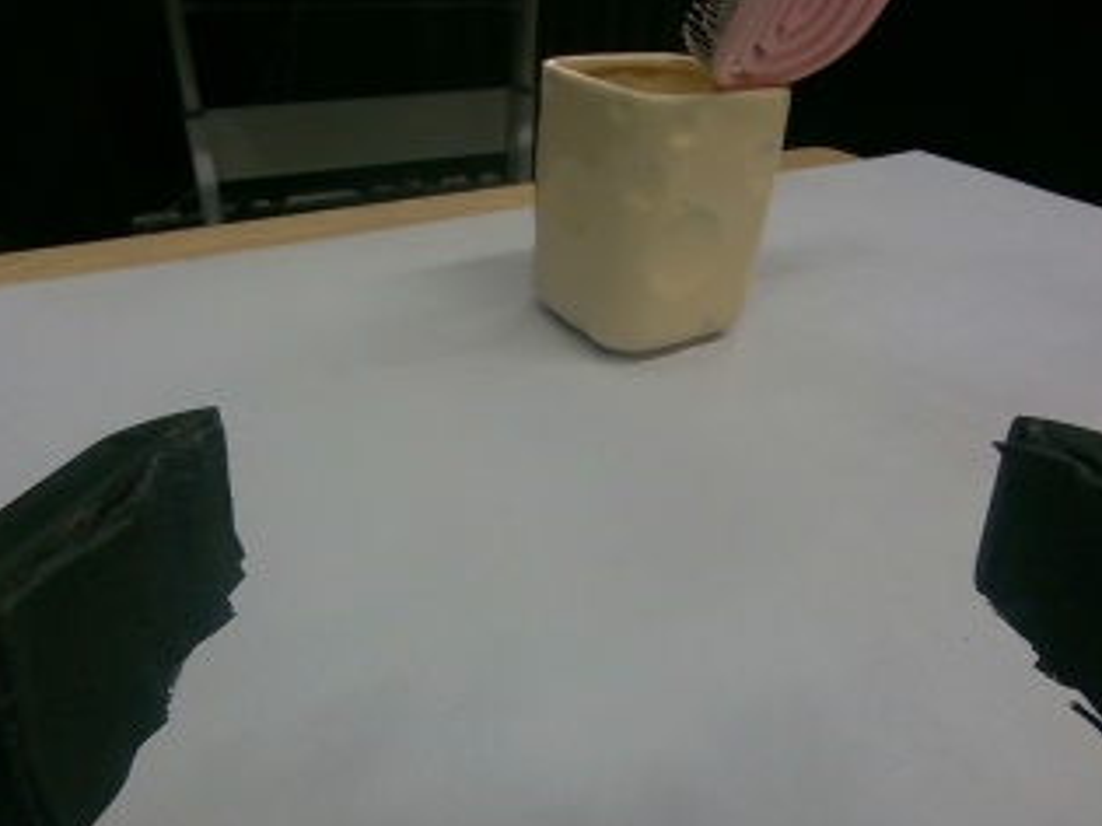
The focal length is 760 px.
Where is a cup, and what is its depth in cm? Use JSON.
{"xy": [655, 145], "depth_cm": 28.0}
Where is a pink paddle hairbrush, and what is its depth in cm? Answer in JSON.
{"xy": [764, 36], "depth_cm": 28.2}
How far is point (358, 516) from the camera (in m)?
0.246
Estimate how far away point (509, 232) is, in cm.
45.6
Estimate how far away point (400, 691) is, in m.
0.194
